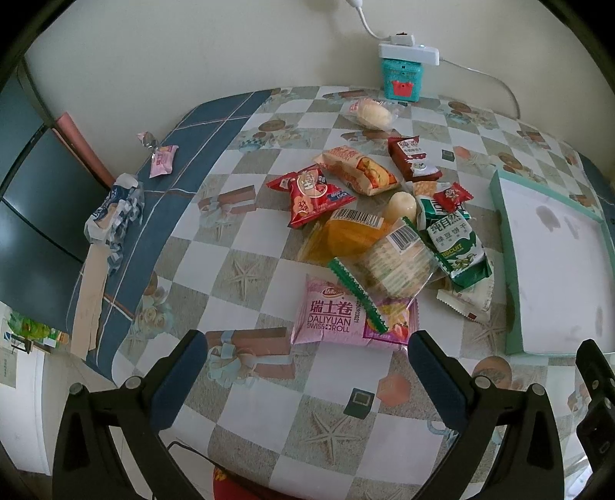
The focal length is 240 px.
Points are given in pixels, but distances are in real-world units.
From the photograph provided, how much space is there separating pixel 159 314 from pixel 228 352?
115 millimetres

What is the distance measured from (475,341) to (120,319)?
17.36 inches

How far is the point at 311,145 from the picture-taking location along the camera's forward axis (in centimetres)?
34.4

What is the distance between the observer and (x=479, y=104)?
34.2 cm

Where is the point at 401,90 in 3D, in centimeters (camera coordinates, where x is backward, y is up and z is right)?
(-34.3, 33.9, 18.6)

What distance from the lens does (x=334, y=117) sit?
37.6 cm

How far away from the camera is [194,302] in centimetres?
25.0

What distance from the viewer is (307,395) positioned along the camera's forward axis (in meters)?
0.19

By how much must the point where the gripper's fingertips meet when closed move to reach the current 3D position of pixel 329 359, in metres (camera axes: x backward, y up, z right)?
(-0.066, -0.049, 0.021)

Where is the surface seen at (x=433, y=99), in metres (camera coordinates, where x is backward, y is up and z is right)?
(-0.370, 0.362, 0.278)

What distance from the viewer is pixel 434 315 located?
201 mm

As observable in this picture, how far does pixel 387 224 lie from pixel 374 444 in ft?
0.65

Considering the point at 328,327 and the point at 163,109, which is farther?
the point at 163,109

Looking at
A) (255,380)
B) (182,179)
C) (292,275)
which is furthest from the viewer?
(182,179)

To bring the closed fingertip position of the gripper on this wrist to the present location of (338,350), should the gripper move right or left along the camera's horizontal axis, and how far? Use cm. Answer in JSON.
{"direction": "right", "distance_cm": 2.9}

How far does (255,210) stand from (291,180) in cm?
7.5

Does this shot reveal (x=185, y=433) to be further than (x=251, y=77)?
No

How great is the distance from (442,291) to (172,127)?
3.135 ft

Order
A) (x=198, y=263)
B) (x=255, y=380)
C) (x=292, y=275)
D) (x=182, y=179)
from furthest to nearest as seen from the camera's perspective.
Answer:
(x=182, y=179) > (x=198, y=263) > (x=292, y=275) > (x=255, y=380)

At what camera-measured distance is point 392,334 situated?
0.17m

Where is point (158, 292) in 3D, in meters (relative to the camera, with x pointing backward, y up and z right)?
(-0.264, -0.036, -0.193)

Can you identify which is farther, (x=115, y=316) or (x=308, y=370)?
(x=115, y=316)

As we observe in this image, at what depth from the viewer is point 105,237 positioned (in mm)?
302

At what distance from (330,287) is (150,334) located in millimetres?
229

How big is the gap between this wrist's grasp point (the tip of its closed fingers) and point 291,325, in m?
0.09

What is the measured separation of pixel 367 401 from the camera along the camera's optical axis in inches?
6.82

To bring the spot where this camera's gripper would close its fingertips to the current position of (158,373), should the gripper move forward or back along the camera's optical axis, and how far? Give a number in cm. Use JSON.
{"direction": "back", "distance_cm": 6.4}
